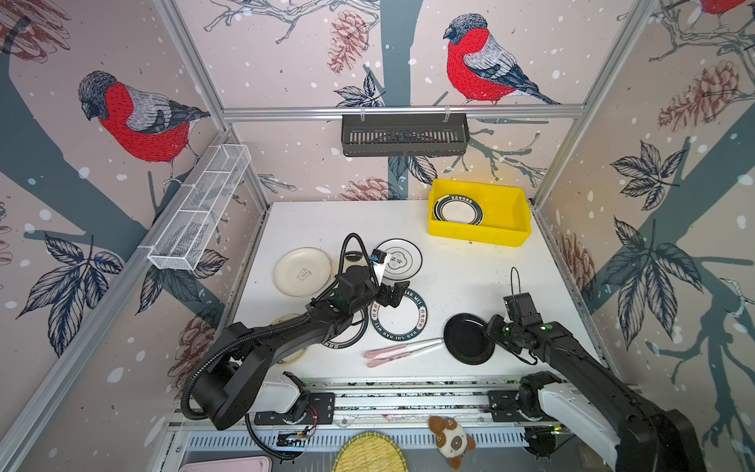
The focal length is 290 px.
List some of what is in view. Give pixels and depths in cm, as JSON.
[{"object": "yellow plastic bin", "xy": [507, 220], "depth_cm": 117.5}, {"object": "white plate green red rim", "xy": [457, 209], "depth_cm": 120.6}, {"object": "cream bear print plate", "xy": [301, 272], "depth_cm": 102.2}, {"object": "plush toy brown white", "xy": [453, 442], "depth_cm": 66.8}, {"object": "pink white utensil", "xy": [368, 354], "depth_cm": 82.0}, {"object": "plate green rim red text", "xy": [402, 322], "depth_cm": 89.2}]
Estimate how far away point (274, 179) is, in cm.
120.6
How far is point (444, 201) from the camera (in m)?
1.219
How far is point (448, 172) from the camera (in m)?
1.194
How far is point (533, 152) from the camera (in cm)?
110.7
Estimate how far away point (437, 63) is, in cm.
88.5
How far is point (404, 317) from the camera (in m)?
0.907
